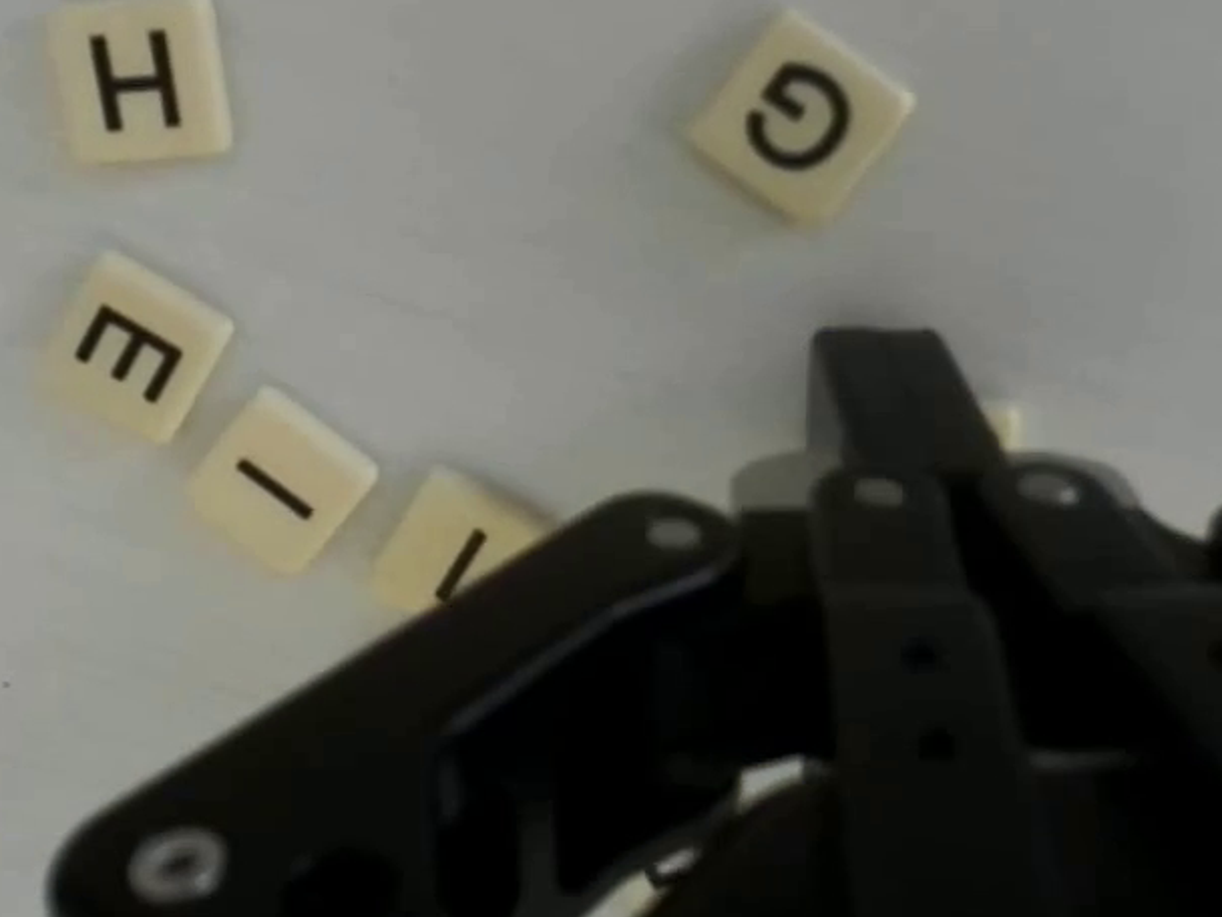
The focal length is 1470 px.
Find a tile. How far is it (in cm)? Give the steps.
Pixel: (796, 129)
Edge pixels: (749, 190), (853, 50)
Size in the image = sqrt((853 - 749)^2 + (190 - 50)^2) = 174 px
True size ≈ 2.0 cm
Distance from the camera = focal length * true size / size in the image = 1470 * 2.0 / 174 = 16.9 cm
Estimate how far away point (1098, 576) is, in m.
0.11
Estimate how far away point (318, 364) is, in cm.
18.1
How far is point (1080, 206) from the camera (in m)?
0.17
